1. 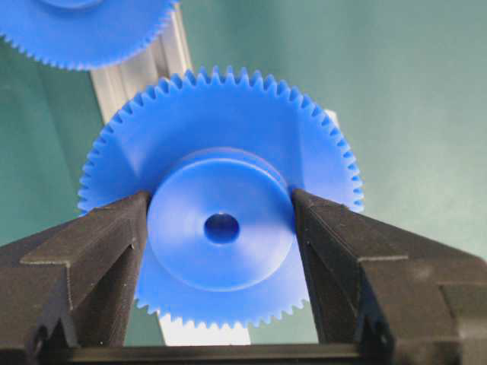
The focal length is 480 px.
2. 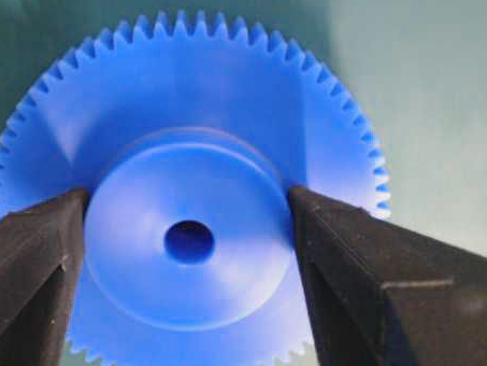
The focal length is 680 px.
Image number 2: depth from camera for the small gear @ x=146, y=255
Approximately 16.3 centimetres.
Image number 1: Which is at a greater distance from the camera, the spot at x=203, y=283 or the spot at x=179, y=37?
The spot at x=179, y=37.
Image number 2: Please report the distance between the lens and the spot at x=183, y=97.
Approximately 16.2 centimetres.
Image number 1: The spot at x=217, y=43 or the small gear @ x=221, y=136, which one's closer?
The small gear @ x=221, y=136.
